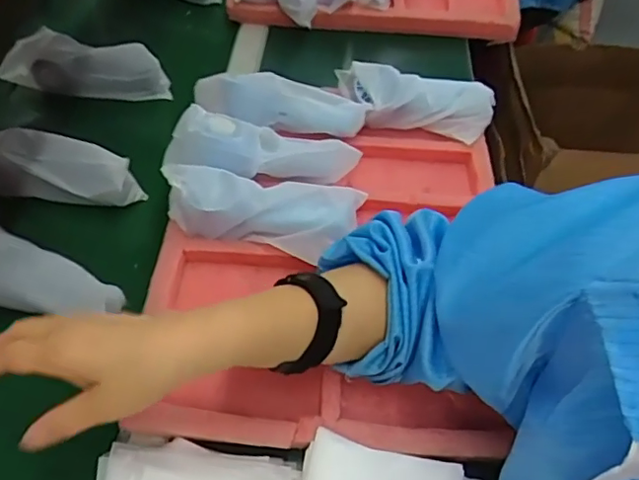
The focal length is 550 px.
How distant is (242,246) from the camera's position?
1.741 ft

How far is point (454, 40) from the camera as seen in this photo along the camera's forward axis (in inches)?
33.50

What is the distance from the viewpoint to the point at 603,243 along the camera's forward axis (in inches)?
11.17

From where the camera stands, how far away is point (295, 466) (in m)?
0.438

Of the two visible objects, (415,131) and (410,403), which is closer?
(410,403)

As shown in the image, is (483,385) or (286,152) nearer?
(483,385)

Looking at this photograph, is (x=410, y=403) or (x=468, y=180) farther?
(x=468, y=180)

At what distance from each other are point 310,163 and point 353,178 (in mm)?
59

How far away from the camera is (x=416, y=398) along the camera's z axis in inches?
18.24

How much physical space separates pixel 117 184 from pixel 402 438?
14.60 inches

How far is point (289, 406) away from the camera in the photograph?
17.59 inches

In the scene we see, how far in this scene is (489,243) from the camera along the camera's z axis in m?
0.355

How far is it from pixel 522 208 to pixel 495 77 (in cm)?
100.8

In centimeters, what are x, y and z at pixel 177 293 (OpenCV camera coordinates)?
(-13.6, 5.1, 52.5)

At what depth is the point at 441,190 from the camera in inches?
23.47

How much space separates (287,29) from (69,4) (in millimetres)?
440

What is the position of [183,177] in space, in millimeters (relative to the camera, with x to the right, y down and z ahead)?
(-128, -59, 521)

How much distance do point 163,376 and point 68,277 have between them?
20.4 cm

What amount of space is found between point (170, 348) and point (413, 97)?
16.40 inches

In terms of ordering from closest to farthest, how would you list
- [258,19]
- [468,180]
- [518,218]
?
[518,218], [468,180], [258,19]

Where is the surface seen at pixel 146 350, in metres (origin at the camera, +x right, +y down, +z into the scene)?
(-0.108, 0.069, 0.344)

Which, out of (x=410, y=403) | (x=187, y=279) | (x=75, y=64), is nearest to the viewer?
(x=410, y=403)

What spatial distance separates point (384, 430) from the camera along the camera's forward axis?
1.396ft
